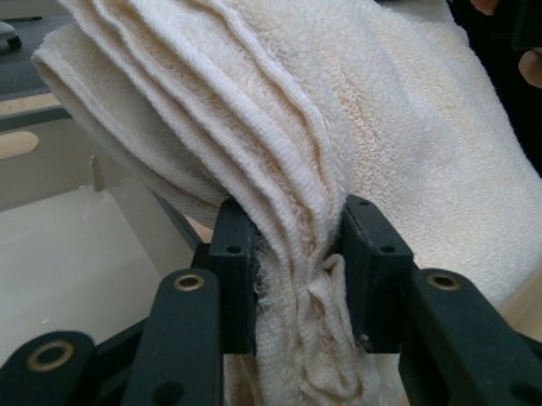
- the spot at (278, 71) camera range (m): 0.085
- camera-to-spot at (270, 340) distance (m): 0.086
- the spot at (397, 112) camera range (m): 0.112
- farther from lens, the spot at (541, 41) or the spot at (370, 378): spot at (541, 41)
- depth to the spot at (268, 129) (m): 0.080
